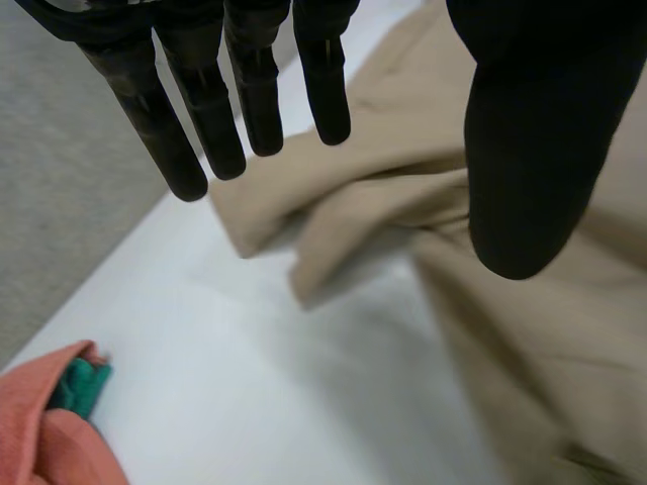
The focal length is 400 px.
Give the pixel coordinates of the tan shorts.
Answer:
[525, 334]

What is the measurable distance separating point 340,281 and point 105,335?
1.048 ft

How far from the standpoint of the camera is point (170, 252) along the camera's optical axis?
1.661ft

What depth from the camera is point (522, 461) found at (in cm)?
16.8

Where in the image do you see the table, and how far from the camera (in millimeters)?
[253, 383], 280 millimeters

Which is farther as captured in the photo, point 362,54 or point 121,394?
point 362,54

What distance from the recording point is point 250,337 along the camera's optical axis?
313mm

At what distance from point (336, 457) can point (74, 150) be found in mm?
598

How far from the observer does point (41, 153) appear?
0.570 m

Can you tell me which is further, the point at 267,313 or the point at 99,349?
the point at 99,349

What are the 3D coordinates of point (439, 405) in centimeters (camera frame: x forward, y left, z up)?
(20.1, -5.8, -8.1)

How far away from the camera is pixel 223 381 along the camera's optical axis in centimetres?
29.8

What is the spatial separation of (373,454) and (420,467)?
26mm

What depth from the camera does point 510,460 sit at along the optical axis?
17.0cm

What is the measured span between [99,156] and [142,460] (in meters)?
0.491

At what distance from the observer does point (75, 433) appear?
0.324 meters

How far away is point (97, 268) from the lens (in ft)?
2.111

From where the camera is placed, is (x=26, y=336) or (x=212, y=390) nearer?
(x=212, y=390)

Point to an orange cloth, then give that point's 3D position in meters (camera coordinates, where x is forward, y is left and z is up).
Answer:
(39, 449), at (0.312, 0.226, -0.161)

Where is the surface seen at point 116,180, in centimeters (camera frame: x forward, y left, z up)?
(63.8, 33.6, 10.6)
